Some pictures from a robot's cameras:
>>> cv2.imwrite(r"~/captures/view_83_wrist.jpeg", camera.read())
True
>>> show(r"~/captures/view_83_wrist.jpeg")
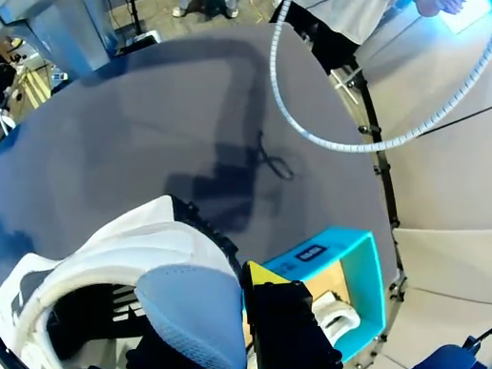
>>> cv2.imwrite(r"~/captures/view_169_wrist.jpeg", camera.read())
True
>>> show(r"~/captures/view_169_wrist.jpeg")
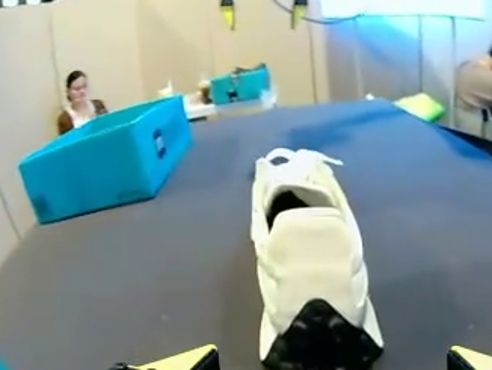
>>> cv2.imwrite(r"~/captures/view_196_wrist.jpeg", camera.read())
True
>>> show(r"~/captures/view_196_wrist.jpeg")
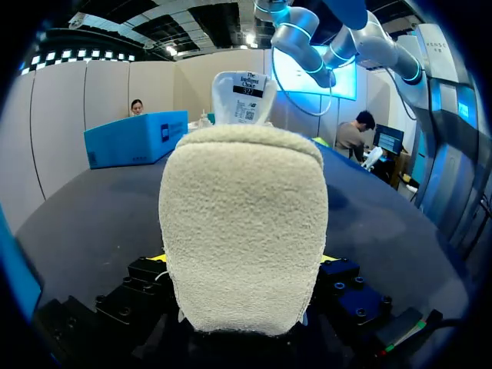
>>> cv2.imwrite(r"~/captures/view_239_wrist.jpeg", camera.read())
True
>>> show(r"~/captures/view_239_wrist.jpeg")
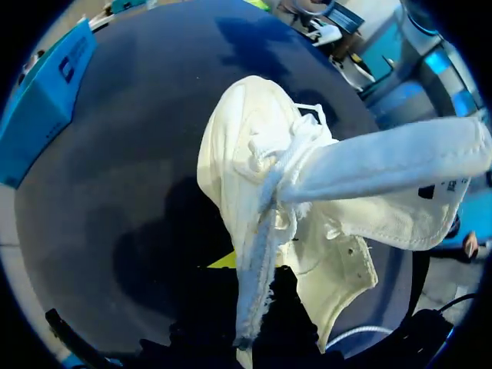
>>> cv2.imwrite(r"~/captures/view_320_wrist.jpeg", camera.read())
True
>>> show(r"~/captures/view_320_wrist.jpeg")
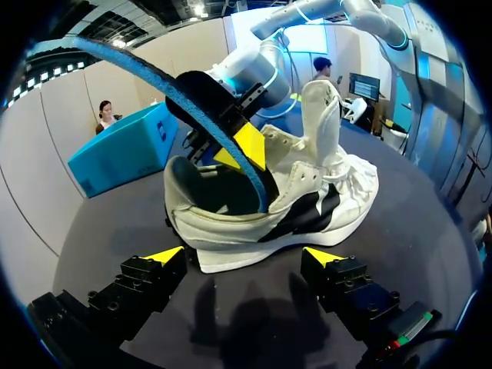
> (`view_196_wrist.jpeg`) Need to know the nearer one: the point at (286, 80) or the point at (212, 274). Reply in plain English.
Comparing the point at (286, 80) and the point at (212, 274), the smaller distance from the camera belongs to the point at (212, 274).
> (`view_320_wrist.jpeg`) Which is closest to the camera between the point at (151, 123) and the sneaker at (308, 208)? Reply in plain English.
Of the point at (151, 123) and the sneaker at (308, 208), the one in front from the camera's view is the sneaker at (308, 208).
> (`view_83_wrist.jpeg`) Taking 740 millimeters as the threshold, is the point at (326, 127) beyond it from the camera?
nope
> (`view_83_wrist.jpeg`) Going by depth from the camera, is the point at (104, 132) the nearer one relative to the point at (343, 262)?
yep
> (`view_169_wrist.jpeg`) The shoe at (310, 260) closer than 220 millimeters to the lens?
yep
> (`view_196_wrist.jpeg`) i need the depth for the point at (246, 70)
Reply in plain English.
Measured from the camera, the point at (246, 70) is 1892 millimeters away.
